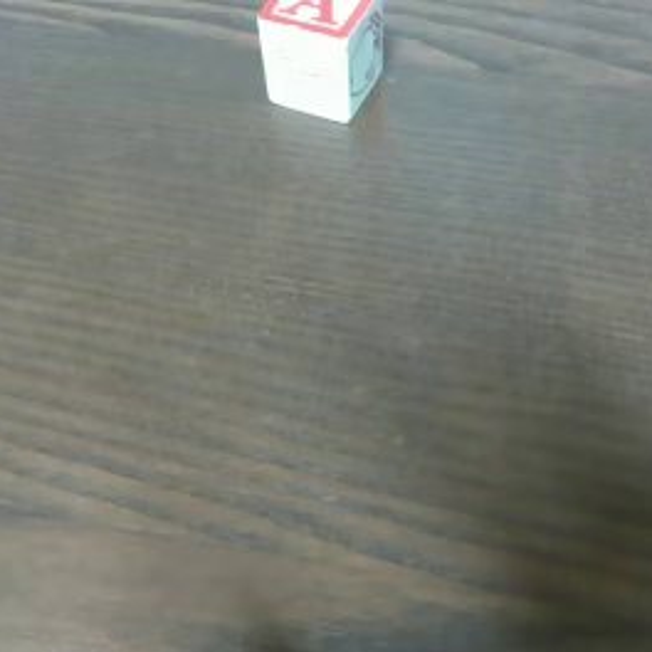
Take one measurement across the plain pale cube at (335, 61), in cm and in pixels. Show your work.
Real size: about 3.8 cm
Endpoints: (263, 61), (381, 61)
Size in pixels = 381 - 263 = 118 px
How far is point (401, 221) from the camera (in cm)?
23.9
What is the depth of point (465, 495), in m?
0.20
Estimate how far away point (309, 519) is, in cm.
19.6
